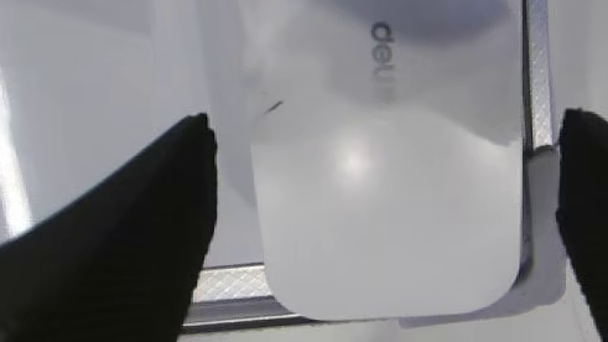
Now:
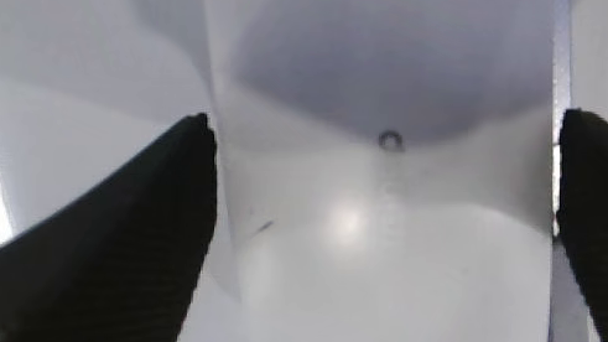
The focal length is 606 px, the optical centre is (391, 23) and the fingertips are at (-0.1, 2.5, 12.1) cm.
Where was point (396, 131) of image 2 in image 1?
[386, 23]
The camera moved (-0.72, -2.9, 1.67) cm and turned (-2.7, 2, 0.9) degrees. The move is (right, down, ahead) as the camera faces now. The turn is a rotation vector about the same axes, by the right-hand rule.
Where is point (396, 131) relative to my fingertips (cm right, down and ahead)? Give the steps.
In image 1: (386, 23)
Lens distortion: small
Without the rotation = (386, 23) rotated by (2.7, -2, -0.9) degrees = (365, -5)
Disparity in y = -5 − 131 = -136 px
Pixels from centre = -5 − 23 = -28 px
Depth = (focal length × move down − pixels from centre × move ahead) ÷ disparity = (606 × (-2.9) − (-28) × 1.67) ÷ (-136) = (-1757.4 − (-46.76)) ÷ (-136) = -1710.64 ÷ (-136) = 12.6 cm
Right of the camera = (x − centre x) × depth ÷ focal length = (396 − 391) × 12.6 ÷ 606 = 0.1 cm
Down from the camera = (y − centre y) × depth ÷ focal length = (131 − 23) × 12.6 ÷ 606 = 2.2 cm
From the fingertips = (right, down, depth) − fingertips = (0.1, 2.2, 12.6) − (-0.1, 2.5, 12.1) = (0.2, -0.3, 0.5) cm
Between the fingers? maybe
